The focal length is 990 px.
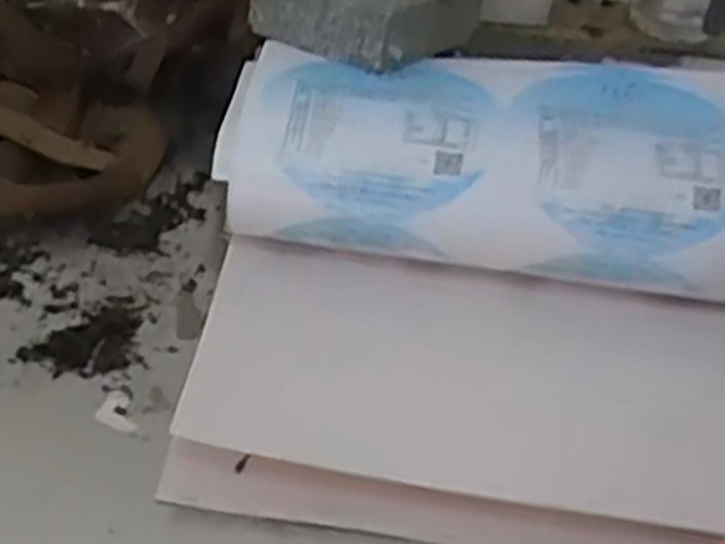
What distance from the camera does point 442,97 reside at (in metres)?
0.664

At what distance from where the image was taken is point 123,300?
606mm

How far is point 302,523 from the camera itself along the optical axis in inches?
19.34

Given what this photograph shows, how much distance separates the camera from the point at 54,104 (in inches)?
29.36

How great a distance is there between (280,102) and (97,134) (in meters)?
0.197

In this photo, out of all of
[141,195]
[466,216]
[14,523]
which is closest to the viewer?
[14,523]

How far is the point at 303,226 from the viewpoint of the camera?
2.091 ft

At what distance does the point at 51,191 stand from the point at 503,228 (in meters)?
0.297

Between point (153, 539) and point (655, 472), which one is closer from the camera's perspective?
point (153, 539)

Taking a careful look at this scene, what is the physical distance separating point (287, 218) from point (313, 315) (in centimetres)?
6.5

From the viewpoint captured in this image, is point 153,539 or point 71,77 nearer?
point 153,539

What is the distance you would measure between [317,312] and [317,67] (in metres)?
0.172

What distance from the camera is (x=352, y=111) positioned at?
2.115 feet

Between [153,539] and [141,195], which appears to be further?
[141,195]

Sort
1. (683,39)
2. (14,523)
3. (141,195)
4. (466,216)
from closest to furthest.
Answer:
(14,523), (466,216), (141,195), (683,39)

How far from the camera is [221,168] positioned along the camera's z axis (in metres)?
0.644

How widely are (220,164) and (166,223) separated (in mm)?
60

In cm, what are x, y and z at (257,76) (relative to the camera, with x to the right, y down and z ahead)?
(-7.2, -13.2, 67.6)

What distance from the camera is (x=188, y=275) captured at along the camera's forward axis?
0.633 m

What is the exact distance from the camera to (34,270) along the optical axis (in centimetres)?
61.5

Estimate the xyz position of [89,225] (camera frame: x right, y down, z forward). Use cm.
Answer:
(-18.3, -3.1, 65.7)

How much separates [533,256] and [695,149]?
127 millimetres

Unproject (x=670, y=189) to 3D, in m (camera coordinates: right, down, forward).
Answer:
(0.191, -0.050, 0.638)
